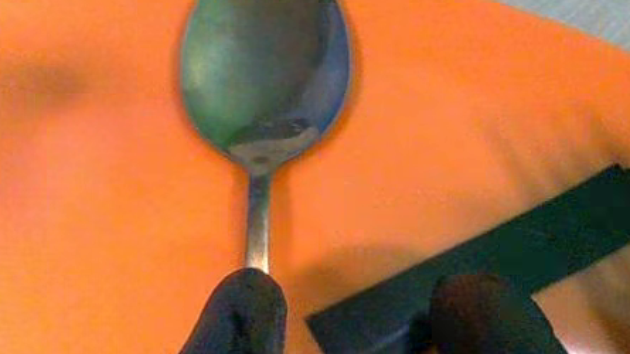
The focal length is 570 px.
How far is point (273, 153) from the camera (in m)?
0.122
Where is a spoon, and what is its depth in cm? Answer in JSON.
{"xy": [266, 47], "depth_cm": 12.7}
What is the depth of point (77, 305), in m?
0.111
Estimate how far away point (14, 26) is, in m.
0.138
